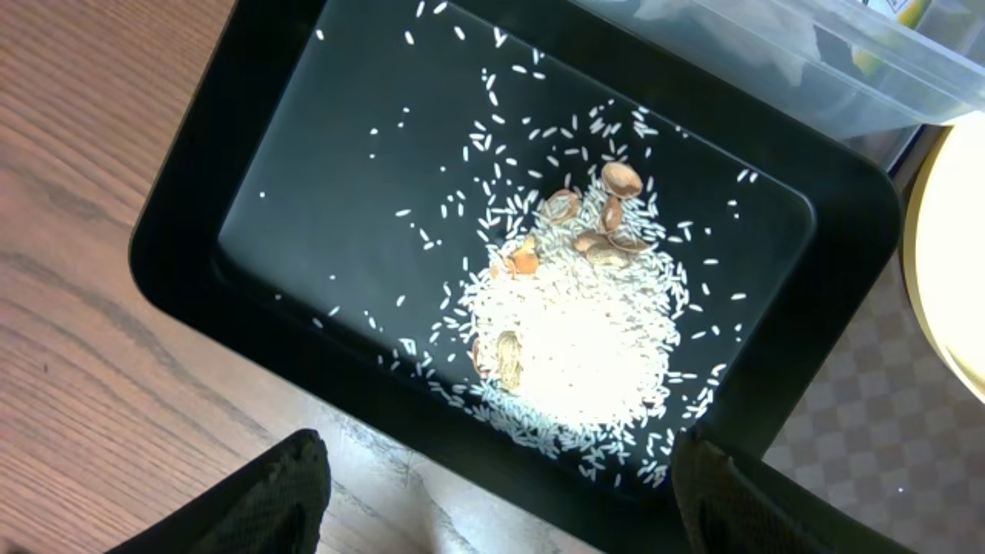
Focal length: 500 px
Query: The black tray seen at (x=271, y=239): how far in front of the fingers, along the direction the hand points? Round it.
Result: It's 16 cm.
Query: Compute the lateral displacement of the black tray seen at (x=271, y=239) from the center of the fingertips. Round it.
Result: 11 cm to the left, more or less.
